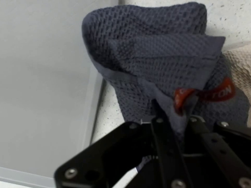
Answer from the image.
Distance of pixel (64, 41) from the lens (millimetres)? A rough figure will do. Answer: roughly 241 mm
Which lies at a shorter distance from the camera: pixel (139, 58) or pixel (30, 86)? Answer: pixel (139, 58)
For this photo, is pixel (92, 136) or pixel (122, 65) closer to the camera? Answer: pixel (122, 65)
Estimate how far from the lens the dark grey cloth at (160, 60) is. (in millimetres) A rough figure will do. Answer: roughly 144 mm
